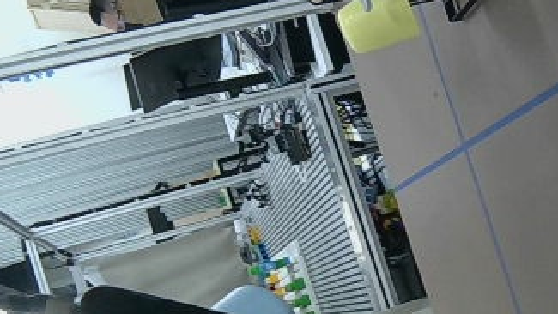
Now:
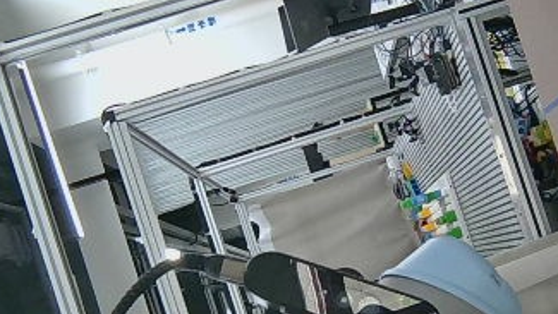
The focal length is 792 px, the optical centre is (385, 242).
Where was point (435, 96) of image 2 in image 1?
[285, 165]
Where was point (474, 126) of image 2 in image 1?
[324, 196]
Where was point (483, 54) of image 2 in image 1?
[333, 127]
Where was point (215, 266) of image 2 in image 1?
moved
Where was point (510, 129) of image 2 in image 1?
[359, 199]
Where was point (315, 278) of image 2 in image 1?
moved
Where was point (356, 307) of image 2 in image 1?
moved
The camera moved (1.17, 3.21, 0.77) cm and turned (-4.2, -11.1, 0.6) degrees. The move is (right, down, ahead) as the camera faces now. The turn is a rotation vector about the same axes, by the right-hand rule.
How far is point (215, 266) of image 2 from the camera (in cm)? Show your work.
In image 1: it moved, so can't triangulate
Depth ≈ 33.8 cm
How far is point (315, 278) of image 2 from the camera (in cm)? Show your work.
In image 1: it moved, so can't triangulate
Depth ≈ 33.7 cm
